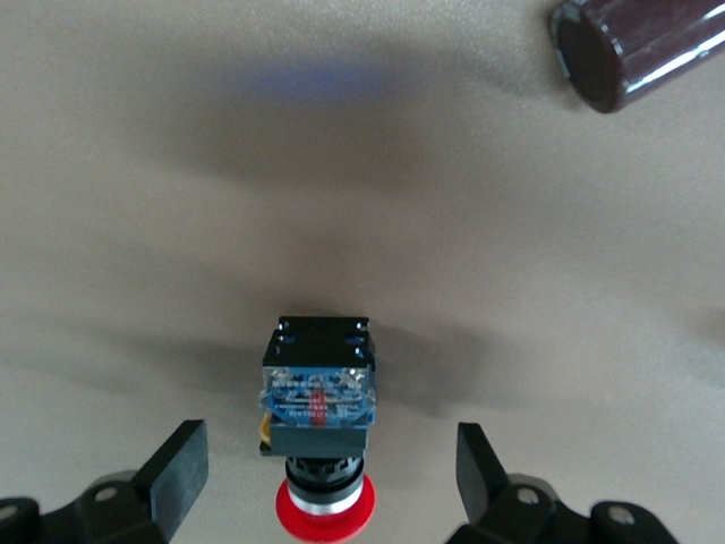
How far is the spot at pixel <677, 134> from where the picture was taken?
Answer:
Approximately 12.7 cm.
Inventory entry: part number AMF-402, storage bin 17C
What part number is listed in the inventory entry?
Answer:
The part number listed is AMF-402.
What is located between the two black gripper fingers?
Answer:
A red push button switch
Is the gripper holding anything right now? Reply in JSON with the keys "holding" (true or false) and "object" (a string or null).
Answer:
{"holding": false, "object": null}
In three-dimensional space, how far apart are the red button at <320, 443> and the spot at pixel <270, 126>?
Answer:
Just about 10.1 cm.
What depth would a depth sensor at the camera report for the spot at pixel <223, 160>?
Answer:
Around 13.2 cm.
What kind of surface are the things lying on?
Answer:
A plain, pale greyish-beige surface
